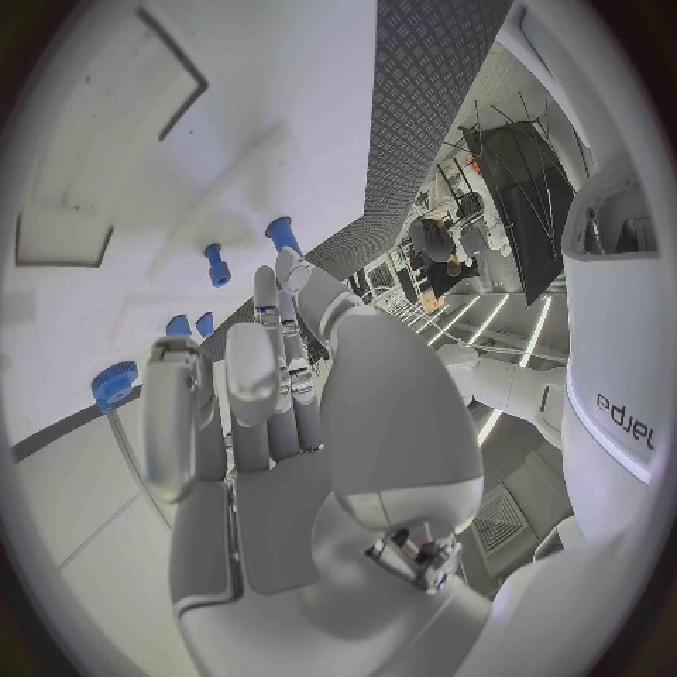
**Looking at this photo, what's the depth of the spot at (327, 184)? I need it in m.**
0.126 m

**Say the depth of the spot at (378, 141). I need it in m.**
0.115 m

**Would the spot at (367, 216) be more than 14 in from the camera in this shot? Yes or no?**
no

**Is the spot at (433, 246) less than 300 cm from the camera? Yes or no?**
yes

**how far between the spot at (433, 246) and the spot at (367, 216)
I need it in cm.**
161.6 cm

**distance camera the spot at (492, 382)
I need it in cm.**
32.5 cm

